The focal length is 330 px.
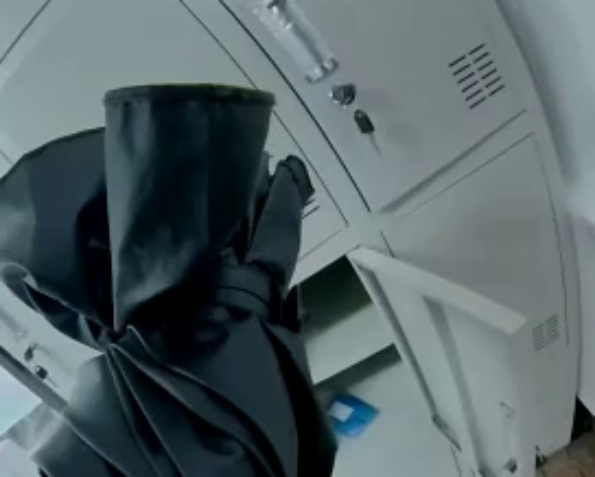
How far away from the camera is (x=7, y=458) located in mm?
864

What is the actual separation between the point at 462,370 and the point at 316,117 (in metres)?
0.349

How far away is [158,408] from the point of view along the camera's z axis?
7.0cm

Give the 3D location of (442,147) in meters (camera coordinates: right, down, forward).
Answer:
(0.193, -0.122, 0.456)

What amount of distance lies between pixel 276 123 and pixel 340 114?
7.7 centimetres

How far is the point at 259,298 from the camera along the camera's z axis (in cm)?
9.7

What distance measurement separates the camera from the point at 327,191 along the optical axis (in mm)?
451

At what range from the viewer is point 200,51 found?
1.221 feet

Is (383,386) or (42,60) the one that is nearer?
(42,60)

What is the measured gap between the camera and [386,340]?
0.616m

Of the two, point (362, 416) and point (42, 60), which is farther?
point (362, 416)

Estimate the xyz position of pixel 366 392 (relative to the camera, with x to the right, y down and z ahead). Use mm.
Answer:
(187, 367, 782)

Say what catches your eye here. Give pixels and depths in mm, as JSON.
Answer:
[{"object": "umbrella", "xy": [178, 397], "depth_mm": 71}]

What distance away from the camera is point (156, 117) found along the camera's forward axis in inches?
2.81

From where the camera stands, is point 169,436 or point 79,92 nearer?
point 169,436

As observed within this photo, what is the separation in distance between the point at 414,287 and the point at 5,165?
542 mm

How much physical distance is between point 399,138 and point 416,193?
76 millimetres

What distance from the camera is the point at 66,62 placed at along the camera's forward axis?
1.112 ft
